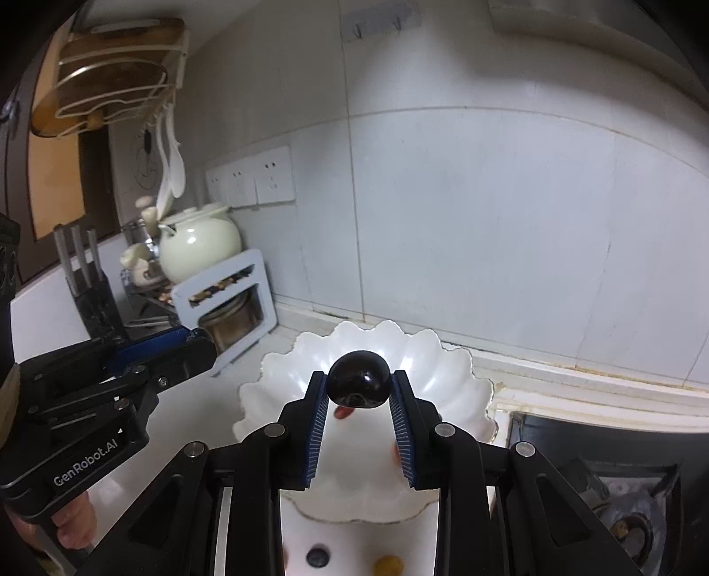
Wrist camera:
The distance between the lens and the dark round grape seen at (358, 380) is 11.2 cm.
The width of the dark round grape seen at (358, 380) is 2.8 cm.
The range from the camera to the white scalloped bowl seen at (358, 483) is 24.1 cm.
